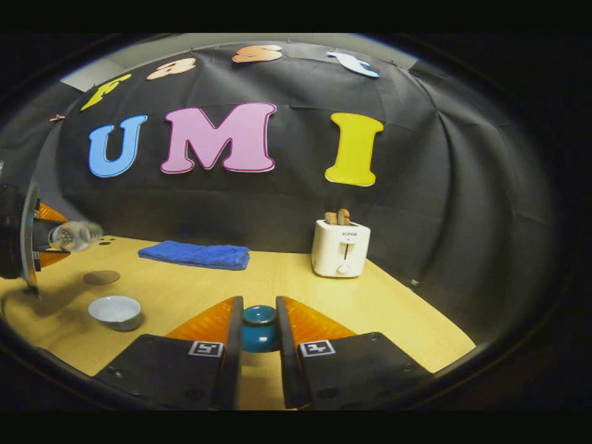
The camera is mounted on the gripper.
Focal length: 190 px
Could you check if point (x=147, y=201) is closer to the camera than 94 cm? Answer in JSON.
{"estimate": true}
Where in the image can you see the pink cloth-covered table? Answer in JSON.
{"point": null}
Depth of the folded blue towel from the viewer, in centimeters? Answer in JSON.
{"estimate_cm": 48.4}
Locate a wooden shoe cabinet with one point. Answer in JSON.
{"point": null}
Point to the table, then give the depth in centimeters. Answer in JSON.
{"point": [208, 290], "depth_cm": 32.3}
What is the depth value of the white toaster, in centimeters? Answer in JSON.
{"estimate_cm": 42.8}
